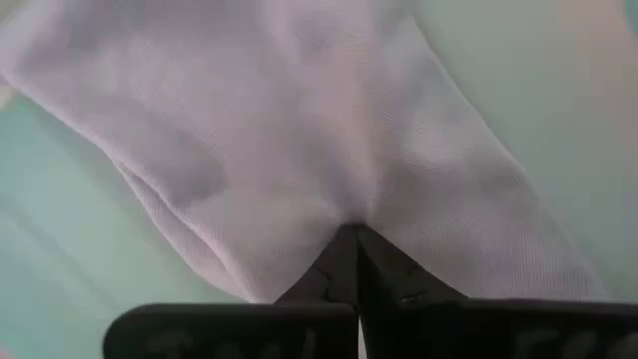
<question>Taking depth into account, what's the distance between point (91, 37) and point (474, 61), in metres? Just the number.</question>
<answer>0.111</answer>
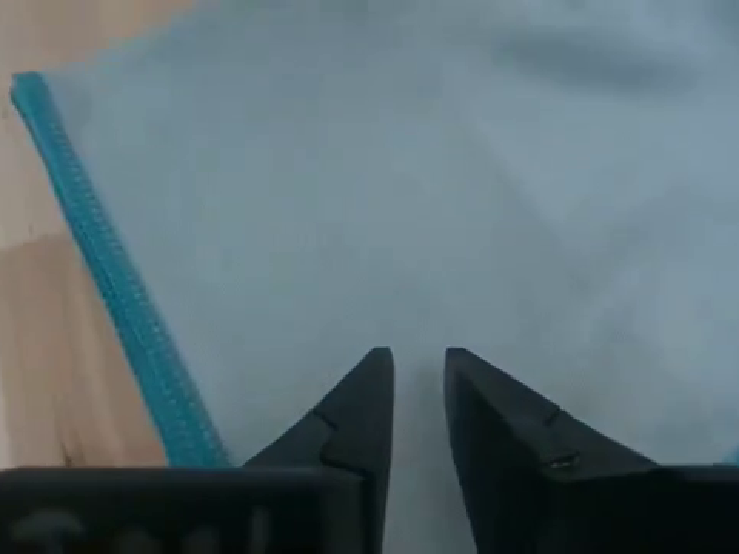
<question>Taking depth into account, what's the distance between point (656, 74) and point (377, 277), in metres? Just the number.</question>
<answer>0.103</answer>
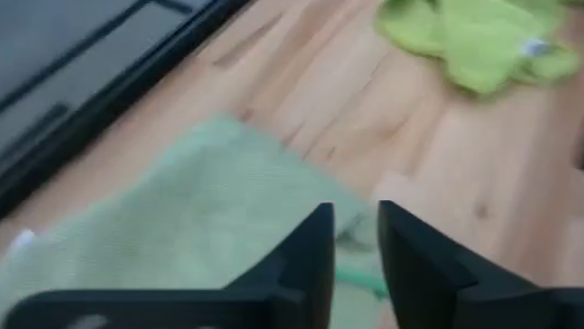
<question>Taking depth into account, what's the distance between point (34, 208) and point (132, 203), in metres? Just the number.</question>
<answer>0.075</answer>
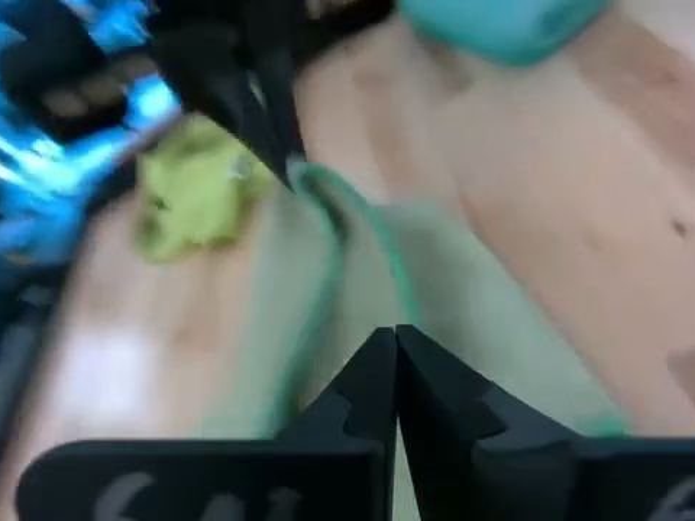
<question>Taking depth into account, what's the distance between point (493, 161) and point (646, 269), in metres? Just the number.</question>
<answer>0.110</answer>
